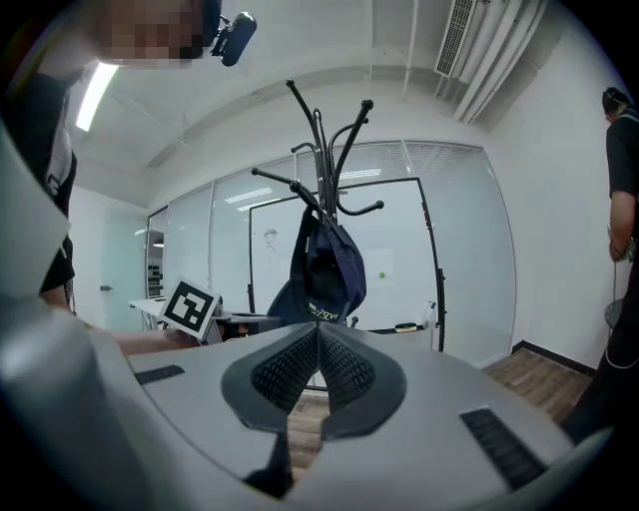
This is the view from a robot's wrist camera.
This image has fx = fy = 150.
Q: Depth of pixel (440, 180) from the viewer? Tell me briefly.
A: It's roughly 121.8 centimeters from the lens.
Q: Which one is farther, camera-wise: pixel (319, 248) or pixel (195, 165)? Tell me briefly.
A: Pixel (195, 165) is the farther one.
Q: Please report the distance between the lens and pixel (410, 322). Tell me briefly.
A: I'd estimate 75.2 centimeters.
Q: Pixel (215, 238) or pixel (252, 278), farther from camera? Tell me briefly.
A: That's pixel (215, 238).
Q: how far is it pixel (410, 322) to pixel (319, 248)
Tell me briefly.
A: roughly 81.4 centimeters
